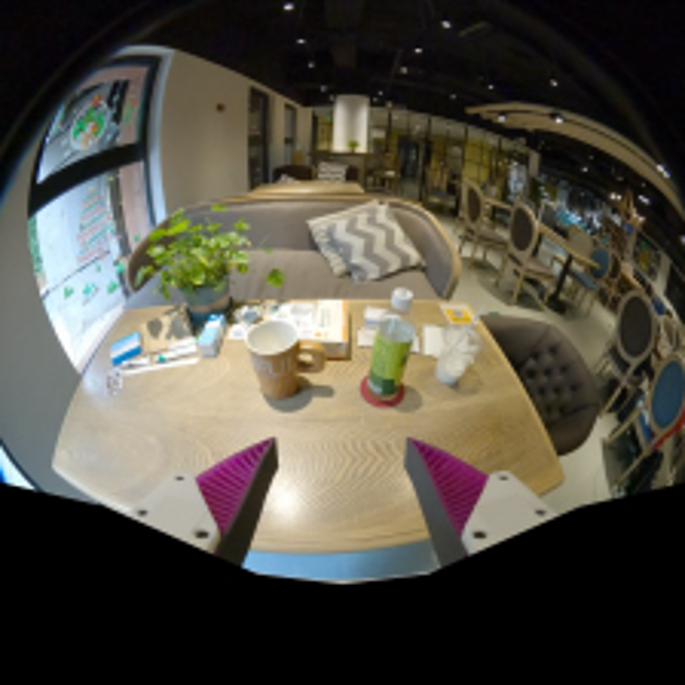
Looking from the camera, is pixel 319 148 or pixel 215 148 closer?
pixel 215 148

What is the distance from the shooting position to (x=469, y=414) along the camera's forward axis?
47.7 cm

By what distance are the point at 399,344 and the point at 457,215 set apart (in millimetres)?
5751

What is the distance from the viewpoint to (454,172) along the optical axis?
482.1 centimetres

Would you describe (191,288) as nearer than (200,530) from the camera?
No

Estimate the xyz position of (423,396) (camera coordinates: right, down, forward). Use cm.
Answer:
(15.8, 11.0, 51.1)

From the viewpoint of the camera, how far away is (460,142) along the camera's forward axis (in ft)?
14.178

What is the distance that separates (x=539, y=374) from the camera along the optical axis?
81.9 centimetres

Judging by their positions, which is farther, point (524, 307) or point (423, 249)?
point (524, 307)

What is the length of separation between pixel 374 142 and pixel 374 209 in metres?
4.815

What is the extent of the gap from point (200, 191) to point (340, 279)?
5.669 ft

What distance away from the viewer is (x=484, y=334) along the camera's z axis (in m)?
0.681

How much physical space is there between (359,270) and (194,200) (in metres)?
1.680

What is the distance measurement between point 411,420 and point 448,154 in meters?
6.391

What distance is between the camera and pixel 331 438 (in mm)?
431

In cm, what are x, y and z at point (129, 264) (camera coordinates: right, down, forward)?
(-112.2, -40.1, 100.6)

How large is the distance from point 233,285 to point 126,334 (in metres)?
0.662

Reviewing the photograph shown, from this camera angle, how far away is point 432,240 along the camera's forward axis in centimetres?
129.0

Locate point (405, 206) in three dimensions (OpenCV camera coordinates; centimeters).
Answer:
(36.0, -79.4, 140.7)

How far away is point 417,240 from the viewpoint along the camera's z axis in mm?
1380

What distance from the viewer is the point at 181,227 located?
460 mm

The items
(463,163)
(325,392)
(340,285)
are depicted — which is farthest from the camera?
(463,163)

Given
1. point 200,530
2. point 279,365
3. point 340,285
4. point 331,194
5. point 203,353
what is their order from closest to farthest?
point 200,530 < point 279,365 < point 203,353 < point 340,285 < point 331,194
